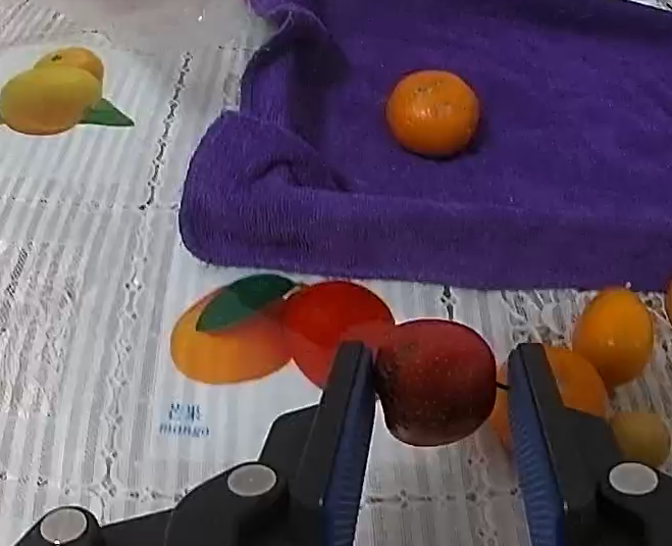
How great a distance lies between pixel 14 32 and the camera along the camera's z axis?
31.7cm

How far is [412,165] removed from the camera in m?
0.281

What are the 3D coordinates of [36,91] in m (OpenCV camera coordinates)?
(-0.157, -0.087, 0.285)

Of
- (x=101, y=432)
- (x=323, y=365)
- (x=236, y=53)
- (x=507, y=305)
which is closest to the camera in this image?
(x=101, y=432)

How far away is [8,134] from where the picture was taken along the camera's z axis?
0.270m

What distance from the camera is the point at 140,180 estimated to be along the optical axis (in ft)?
0.867

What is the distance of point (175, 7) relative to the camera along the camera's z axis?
336 millimetres

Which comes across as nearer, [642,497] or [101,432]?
[642,497]

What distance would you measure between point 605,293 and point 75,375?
7.80 inches

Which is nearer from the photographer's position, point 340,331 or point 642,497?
point 642,497

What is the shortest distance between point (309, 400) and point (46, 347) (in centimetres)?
9.8

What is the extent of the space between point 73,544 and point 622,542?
0.070 metres

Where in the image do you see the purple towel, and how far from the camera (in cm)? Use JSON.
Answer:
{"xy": [552, 148], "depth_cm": 30.1}

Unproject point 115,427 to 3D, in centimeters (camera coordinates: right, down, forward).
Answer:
(-7.5, 5.2, 19.8)

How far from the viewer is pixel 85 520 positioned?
75 millimetres

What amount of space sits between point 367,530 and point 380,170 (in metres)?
0.156

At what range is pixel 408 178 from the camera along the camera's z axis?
0.277m

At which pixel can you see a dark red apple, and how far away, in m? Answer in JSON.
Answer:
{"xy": [434, 380], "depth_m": 0.111}

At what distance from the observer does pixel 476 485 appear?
19.9 centimetres
